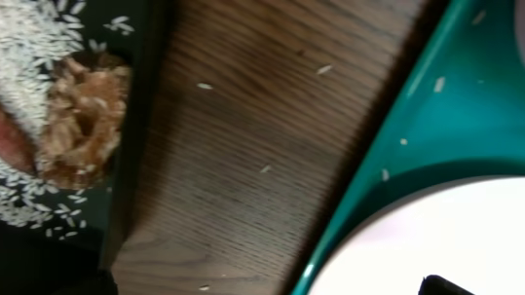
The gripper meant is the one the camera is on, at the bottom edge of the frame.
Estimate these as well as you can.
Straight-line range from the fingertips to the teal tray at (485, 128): 4.9in.
